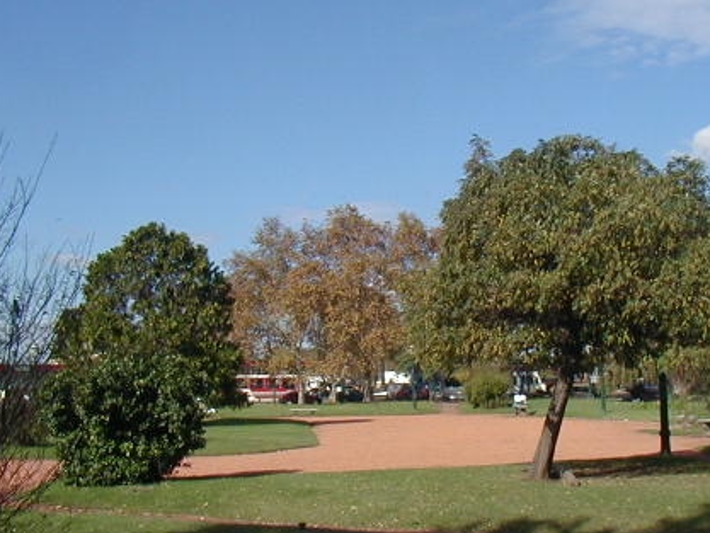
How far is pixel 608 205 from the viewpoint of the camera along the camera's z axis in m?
17.7

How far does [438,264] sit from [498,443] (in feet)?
46.4

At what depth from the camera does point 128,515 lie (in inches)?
587

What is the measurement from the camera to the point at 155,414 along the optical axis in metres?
18.2

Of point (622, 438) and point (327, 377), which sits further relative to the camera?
point (327, 377)

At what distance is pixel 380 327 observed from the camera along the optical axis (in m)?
70.8

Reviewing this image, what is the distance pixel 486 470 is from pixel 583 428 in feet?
68.1

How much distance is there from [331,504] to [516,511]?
2.71 m

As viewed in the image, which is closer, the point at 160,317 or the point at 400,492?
the point at 400,492

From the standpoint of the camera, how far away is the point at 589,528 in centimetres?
1337

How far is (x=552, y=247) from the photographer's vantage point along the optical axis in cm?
1725

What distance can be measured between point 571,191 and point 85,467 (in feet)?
28.4

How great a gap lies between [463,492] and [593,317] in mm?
3500

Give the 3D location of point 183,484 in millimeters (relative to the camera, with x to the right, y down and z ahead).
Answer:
(-2655, 3376, 17832)

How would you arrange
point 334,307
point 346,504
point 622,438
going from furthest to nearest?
1. point 334,307
2. point 622,438
3. point 346,504

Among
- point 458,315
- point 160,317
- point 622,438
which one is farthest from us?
point 160,317

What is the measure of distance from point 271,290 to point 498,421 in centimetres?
3131

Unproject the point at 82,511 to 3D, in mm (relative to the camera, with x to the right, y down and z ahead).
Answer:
(-3602, 3250, 15346)

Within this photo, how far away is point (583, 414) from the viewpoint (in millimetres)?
52364

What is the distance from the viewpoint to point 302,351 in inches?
2991

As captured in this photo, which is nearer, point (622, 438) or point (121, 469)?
point (121, 469)

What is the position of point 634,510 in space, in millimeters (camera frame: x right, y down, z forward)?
(3594, 3138, 14474)

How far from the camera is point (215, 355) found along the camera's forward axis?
42488 millimetres
